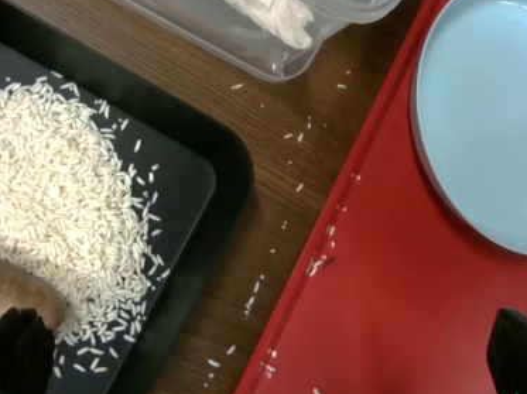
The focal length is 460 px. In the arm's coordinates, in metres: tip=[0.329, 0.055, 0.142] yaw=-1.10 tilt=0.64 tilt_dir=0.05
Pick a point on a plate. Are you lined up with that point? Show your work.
Plate: pixel (526, 110)
Spot straight below the gripper: (186, 269)
Error right in the image ≈ 0.229 m
Error up in the image ≈ 0.103 m
Image right, in the arm's axes = (cos(yaw), sin(yaw)) = (cos(-1.10), sin(-1.10)) = (0.454, -0.891)
Image up, in the arm's axes = (-sin(yaw), cos(yaw)) = (0.891, 0.454)
Move = error right × image right + error up × image up = 0.229 × (0.454, -0.891) + 0.103 × (0.891, 0.454) = (0.196, -0.157) m
Goal = tip + move = (0.329, 0.055) + (0.196, -0.157) = (0.525, -0.102) m
Distance to move = √(0.196² + (-0.157)²) = 0.251 m
Lined up (within 0.02 m)? 0.251 ≥ 0.02, so no
